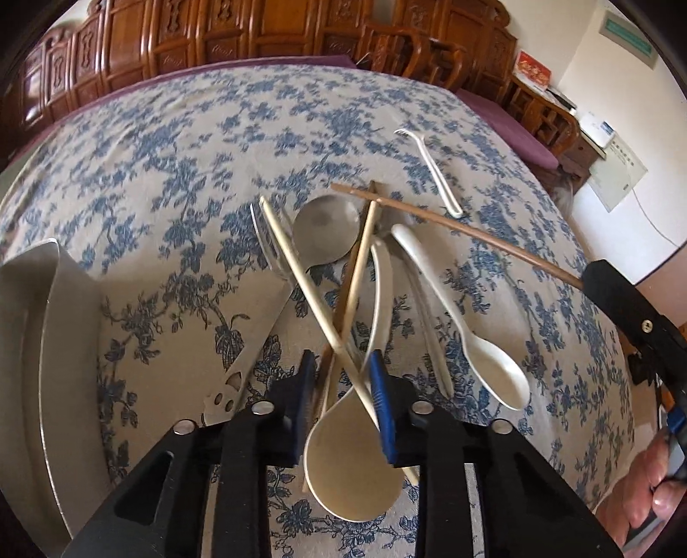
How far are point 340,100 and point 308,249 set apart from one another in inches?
11.00

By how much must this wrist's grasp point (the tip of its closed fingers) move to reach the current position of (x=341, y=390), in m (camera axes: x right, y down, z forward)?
(-0.001, 0.020, 0.008)

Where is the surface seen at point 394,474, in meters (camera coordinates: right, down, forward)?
(0.024, 0.084, 0.100)

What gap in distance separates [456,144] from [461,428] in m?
0.36

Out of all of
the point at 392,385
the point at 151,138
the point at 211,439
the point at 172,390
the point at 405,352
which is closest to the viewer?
the point at 211,439

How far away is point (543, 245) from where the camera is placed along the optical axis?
0.24 meters

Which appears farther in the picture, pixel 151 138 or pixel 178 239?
pixel 151 138

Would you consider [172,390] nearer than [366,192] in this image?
Yes

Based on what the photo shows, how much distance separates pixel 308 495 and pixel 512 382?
14.4 cm

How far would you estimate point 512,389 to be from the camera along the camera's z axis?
5.52 inches

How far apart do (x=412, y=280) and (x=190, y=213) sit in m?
0.17

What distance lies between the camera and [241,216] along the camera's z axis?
17.8 centimetres

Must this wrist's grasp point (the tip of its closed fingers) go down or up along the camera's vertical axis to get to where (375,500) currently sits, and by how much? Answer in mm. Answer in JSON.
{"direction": "down", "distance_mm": 58}

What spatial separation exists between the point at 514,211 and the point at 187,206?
0.34 m

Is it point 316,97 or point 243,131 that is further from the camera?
point 316,97

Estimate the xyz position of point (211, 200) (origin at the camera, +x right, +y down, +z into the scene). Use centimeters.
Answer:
(-10.4, -7.3, 18.2)

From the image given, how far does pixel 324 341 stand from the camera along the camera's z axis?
14.9cm

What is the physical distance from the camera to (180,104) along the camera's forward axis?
0.26 meters

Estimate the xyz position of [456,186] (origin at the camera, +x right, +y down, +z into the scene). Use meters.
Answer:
(0.121, -0.113, 0.248)

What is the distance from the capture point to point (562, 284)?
0.718 feet

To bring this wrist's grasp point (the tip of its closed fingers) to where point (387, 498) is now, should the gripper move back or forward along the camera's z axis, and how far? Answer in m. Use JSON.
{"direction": "back", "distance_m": 0.039}

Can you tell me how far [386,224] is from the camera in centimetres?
19.6

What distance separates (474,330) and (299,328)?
0.395 feet

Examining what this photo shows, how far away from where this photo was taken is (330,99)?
0.987 feet

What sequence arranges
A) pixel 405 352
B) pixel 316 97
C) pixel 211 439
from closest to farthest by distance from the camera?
pixel 211 439
pixel 405 352
pixel 316 97

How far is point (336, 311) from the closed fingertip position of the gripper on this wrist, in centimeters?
2.9

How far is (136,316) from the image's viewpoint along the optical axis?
0.429ft
